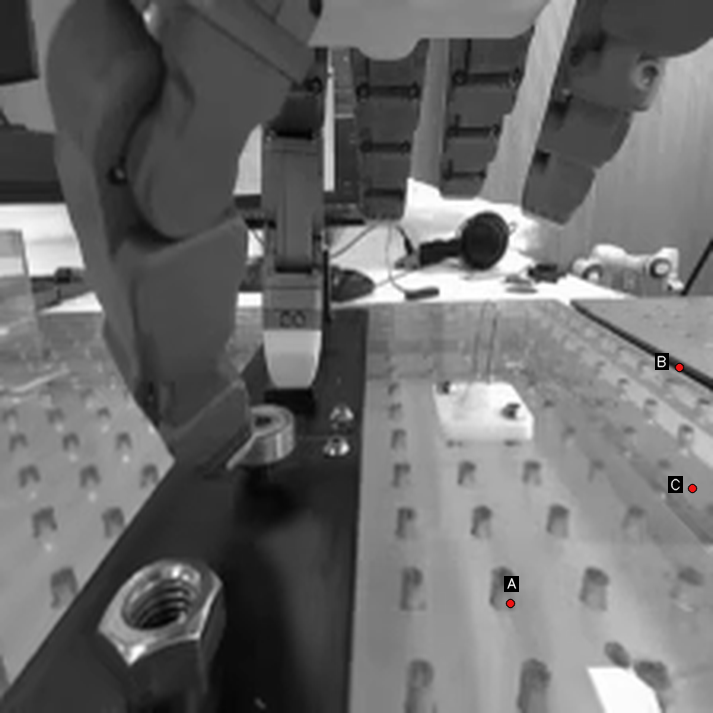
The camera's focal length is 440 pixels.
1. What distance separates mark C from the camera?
Approximately 15.0 centimeters.
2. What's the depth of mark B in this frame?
25.9 centimeters, roughly.
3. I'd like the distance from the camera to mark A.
11.1 centimeters or so.
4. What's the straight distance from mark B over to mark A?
Around 21.6 centimeters, point to point.
